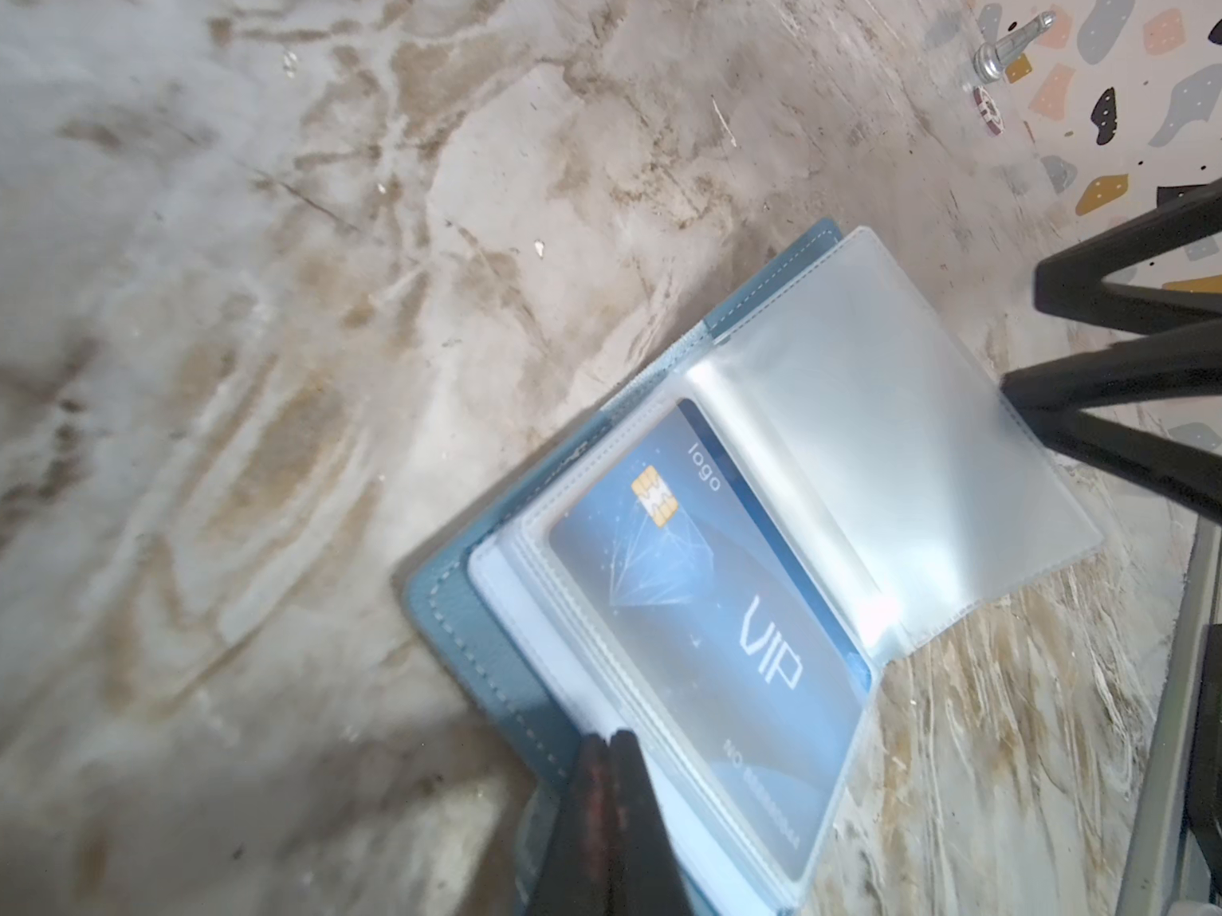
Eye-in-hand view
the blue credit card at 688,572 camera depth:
11 cm
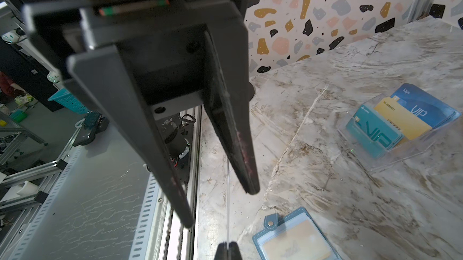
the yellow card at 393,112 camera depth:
31 cm
